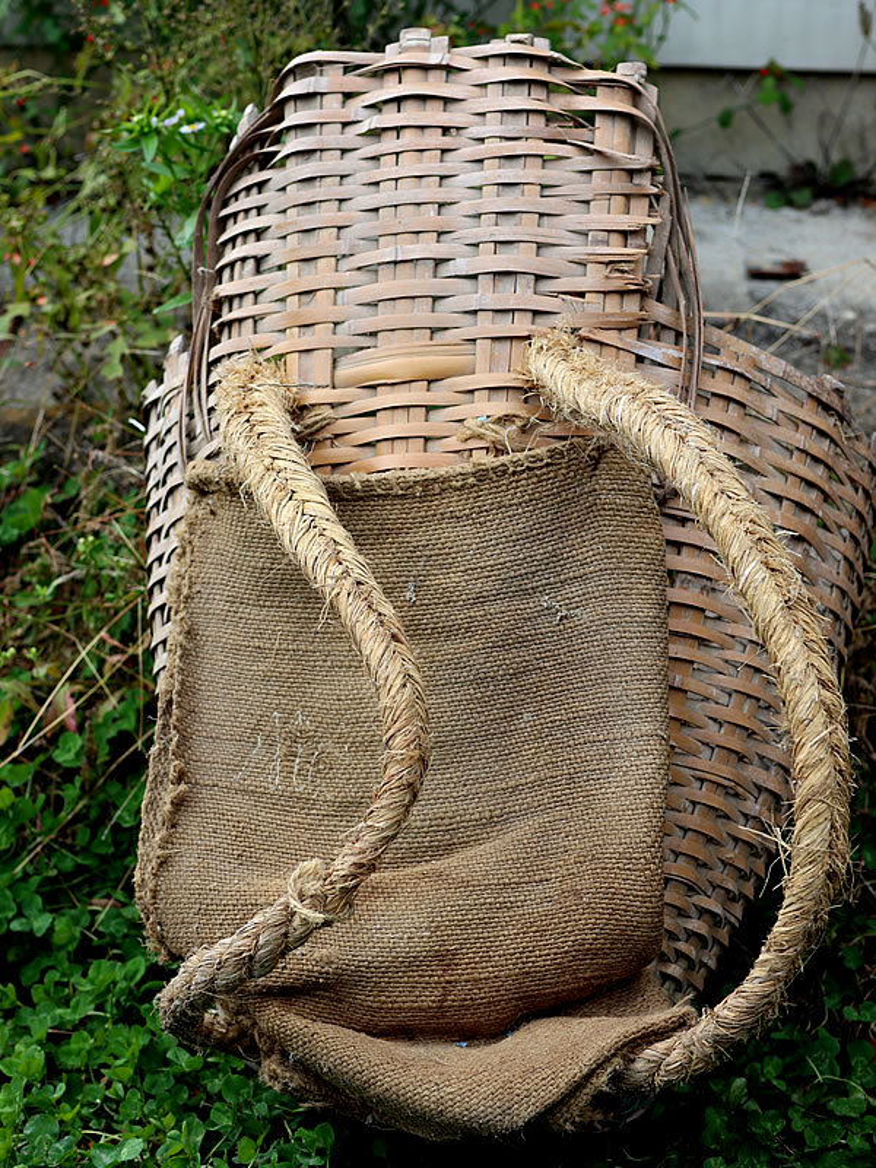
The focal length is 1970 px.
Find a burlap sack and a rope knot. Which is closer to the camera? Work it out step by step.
Burlap sack: pixel (494, 811), depth ≈ 116.7 cm
Rope knot: pixel (310, 892), depth ≈ 100.9 cm
Depths: 100.9 < 116.7
Answer: rope knot
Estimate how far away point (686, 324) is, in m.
1.252
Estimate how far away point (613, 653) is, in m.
1.173
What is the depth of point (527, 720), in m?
1.175
